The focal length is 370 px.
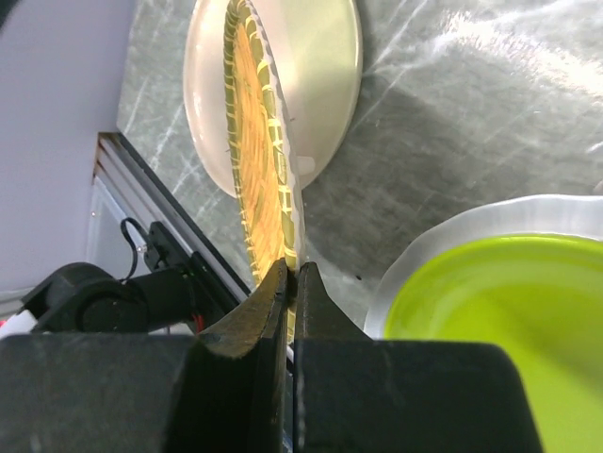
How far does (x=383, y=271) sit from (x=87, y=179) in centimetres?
53.5

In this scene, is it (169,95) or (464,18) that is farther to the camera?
(169,95)

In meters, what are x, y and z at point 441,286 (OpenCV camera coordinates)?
(0.063, 0.029, 0.174)

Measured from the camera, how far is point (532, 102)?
19.1 cm

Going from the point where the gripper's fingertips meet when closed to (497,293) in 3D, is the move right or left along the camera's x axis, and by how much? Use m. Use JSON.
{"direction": "right", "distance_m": 0.090}

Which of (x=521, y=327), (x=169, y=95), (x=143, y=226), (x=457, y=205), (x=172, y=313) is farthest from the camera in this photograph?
(x=143, y=226)

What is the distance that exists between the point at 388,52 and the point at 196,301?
319mm

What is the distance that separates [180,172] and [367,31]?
0.270 m

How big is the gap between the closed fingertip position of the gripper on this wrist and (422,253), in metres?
0.081

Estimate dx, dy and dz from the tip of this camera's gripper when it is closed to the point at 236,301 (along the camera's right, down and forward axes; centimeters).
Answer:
(-7.1, 6.3, 24.3)

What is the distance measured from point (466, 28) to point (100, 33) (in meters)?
0.461

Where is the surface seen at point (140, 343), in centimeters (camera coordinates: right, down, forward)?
(-1.5, 1.1, 3.4)

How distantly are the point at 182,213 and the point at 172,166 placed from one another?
57mm

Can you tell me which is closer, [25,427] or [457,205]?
[25,427]

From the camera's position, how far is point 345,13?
0.253 metres

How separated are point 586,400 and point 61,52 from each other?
0.592 m

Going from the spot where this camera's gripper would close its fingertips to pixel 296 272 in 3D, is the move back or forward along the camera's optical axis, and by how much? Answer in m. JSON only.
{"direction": "back", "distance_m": 0.020}

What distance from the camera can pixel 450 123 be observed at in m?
0.220

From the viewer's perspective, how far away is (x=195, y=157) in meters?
0.404

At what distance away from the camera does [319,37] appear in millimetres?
270

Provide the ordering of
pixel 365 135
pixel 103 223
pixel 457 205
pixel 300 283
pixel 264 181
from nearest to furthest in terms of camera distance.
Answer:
pixel 300 283 → pixel 264 181 → pixel 457 205 → pixel 365 135 → pixel 103 223

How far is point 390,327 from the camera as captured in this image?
195mm

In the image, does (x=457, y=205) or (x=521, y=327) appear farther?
(x=457, y=205)

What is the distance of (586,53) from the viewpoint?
0.174 m

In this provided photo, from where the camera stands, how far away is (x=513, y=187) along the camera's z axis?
203 millimetres

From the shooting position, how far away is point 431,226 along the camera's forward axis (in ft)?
0.779

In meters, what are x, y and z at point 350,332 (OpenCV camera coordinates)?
(0.009, 0.023, 0.080)
